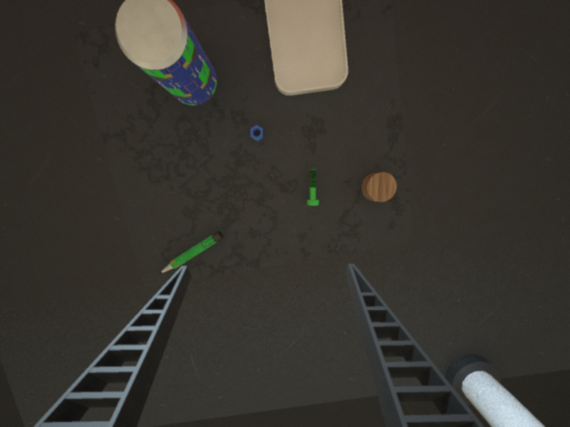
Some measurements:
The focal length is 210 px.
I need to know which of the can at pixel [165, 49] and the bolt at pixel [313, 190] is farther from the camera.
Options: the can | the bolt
the bolt
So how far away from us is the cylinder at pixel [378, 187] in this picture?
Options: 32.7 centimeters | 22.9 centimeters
32.7 centimeters
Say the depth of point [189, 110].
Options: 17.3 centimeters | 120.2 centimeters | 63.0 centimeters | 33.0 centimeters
33.0 centimeters
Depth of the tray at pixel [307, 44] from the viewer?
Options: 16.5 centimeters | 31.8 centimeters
31.8 centimeters
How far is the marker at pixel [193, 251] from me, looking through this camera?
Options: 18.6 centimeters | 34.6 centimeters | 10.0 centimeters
34.6 centimeters
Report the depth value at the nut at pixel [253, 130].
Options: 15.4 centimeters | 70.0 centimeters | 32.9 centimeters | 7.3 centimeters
32.9 centimeters
